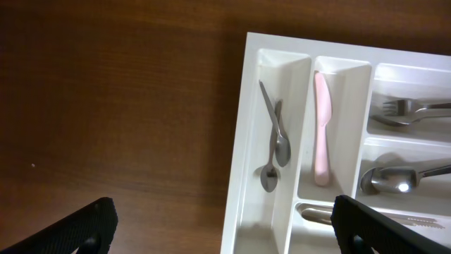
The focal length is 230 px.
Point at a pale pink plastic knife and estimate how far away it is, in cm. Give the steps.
Pixel: (323, 95)
Endpoints: (323, 75), (323, 185)
Apparent size = 185 - 75 = 110 px
True size ≈ 17.1 cm
Distance = focal length * true size / apparent size = 230 * 17.1 / 110 = 35.8 cm
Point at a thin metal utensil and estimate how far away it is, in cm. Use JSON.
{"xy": [268, 173], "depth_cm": 34.9}
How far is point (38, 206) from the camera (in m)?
0.38
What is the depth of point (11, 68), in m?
0.36
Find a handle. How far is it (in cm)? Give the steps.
Pixel: (321, 163)
Endpoints: (321, 126), (321, 185)
Apparent size = 185 - 126 = 59 px
True size ≈ 9.3 cm
Distance = focal length * true size / apparent size = 230 * 9.3 / 59 = 36.3 cm
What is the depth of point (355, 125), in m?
0.32
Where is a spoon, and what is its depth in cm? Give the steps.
Pixel: (393, 179)
Endpoints: (405, 166), (406, 192)
Apparent size = sqrt((406 - 405)^2 + (192 - 166)^2) = 26 px
True size ≈ 3.8 cm
Distance = focal length * true size / apparent size = 230 * 3.8 / 26 = 33.6 cm
